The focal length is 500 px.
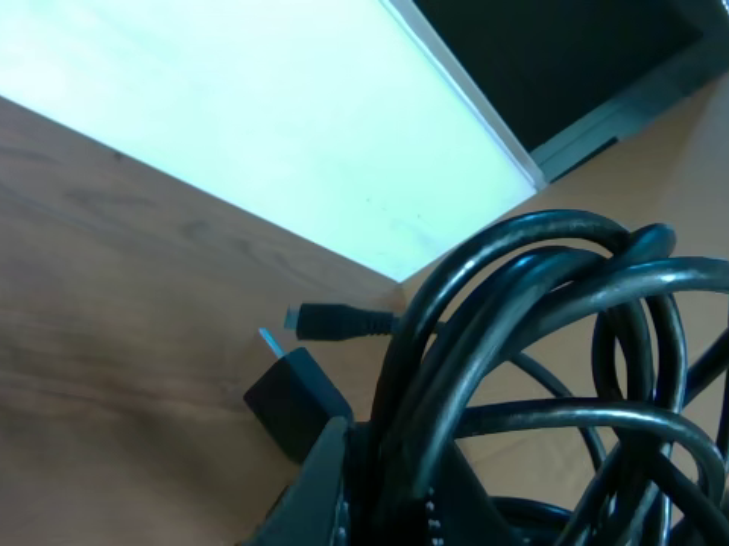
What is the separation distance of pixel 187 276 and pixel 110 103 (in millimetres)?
212

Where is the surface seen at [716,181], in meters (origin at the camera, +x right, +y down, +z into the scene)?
(0.594, -0.155, 0.796)

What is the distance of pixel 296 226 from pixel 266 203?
8.1 cm

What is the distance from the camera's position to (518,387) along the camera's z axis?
2.913ft

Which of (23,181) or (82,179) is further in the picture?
(82,179)

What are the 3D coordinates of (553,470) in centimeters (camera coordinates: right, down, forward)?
(32.3, 33.8, 82.1)

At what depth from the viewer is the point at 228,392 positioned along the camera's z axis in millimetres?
543

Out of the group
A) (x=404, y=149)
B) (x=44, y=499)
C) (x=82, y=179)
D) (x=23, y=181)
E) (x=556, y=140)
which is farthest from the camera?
(x=556, y=140)

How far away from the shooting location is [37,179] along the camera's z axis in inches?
19.82

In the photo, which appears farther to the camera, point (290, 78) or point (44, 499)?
point (290, 78)

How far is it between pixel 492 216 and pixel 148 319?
0.708 metres

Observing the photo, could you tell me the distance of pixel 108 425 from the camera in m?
0.421

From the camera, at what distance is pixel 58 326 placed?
0.436 metres

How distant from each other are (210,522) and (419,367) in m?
0.436

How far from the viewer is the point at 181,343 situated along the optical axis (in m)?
0.530

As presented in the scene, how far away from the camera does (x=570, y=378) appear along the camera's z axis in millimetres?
844

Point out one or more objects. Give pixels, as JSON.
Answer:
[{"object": "cords", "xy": [539, 364]}]

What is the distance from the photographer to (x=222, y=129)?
2.103 ft
